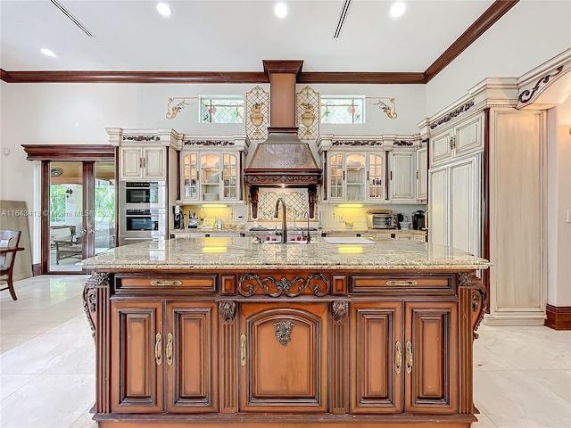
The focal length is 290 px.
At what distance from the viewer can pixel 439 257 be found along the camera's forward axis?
1.60 m

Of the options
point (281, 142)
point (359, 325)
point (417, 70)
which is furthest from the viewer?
point (417, 70)

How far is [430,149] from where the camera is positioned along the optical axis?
165 inches

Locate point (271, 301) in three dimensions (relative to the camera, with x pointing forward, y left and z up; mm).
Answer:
(1535, 74, -469)

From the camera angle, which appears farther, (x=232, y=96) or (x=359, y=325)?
(x=232, y=96)

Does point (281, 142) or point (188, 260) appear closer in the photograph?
point (188, 260)

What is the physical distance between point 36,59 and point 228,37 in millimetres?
3373

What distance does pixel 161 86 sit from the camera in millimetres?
5234

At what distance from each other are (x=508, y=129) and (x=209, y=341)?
11.4ft

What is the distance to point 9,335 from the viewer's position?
2854mm

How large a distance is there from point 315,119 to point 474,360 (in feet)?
14.0

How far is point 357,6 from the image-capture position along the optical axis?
3.48 m

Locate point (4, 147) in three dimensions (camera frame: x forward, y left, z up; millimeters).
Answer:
(5117, 5005, 1182)

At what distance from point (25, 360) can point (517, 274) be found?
464 cm

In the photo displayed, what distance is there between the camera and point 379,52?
4512 mm

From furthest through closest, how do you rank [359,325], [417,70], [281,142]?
1. [417,70]
2. [281,142]
3. [359,325]

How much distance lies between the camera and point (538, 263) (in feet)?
9.87

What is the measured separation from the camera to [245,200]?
514 cm

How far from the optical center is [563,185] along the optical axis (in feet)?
9.63

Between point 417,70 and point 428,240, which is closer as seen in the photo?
point 428,240

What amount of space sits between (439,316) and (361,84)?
4793 mm

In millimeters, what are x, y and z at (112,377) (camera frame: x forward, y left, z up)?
(1527, 916, -869)

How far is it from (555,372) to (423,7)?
13.0 feet
